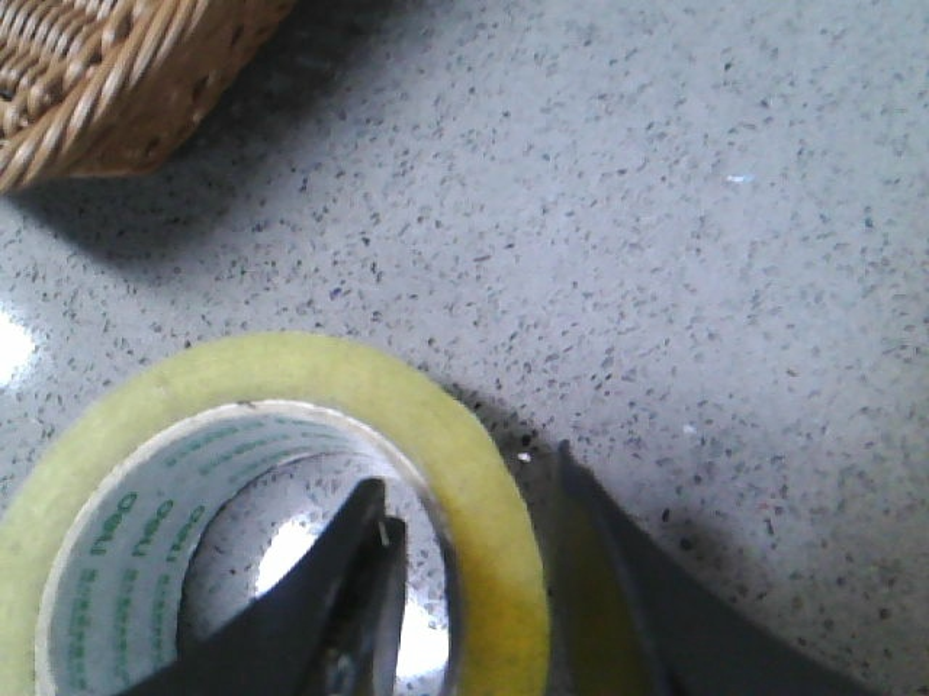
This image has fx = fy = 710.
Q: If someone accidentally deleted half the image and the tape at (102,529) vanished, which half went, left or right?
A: Left
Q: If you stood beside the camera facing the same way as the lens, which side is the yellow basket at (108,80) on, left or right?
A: Left
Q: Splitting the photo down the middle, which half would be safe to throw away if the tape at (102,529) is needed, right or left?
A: Right
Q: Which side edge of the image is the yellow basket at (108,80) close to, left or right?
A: Left
